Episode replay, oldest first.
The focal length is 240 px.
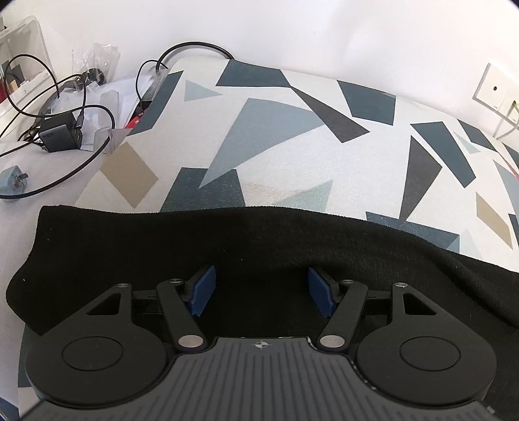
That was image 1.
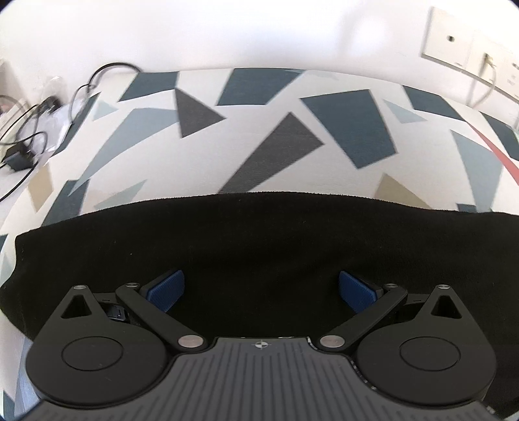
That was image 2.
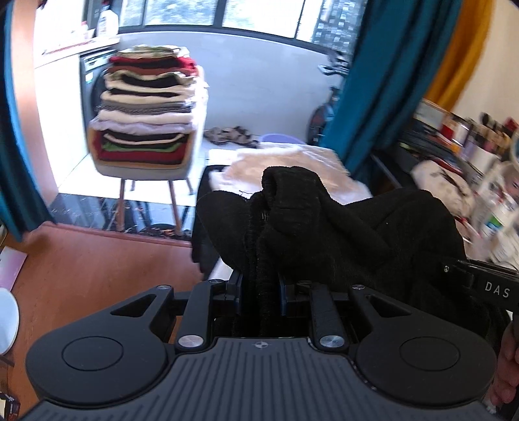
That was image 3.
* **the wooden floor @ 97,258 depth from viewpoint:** 97.5 cm
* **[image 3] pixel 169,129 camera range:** 86.9 cm
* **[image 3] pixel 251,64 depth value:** 183.4 cm
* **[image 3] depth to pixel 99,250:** 100.9 cm
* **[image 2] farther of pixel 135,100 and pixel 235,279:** pixel 135,100
